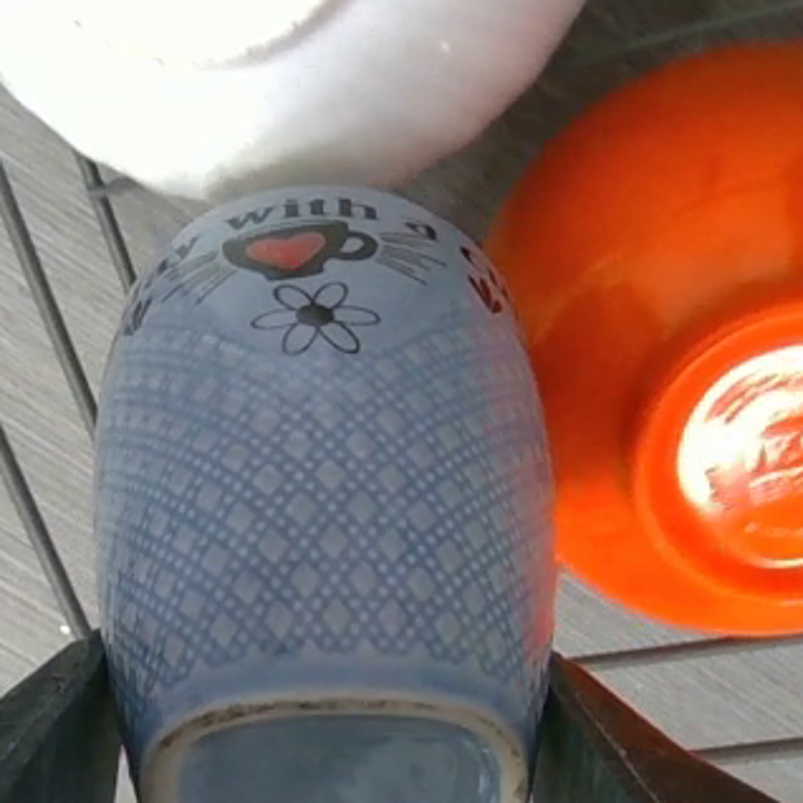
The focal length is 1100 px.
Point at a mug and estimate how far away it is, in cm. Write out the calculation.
Location: (321, 443)
Endpoints: (100, 558), (552, 542)
Size in the image = √((552 - 100)² + (558 - 542)²) = 452 px
Real size ≈ 5.5 cm
Distance from the camera = focal length × real size / size in the image = 1100 × 5.5 / 452 = 13.4 cm
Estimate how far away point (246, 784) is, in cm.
11.9
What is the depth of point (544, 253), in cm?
17.3
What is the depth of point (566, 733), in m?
0.117
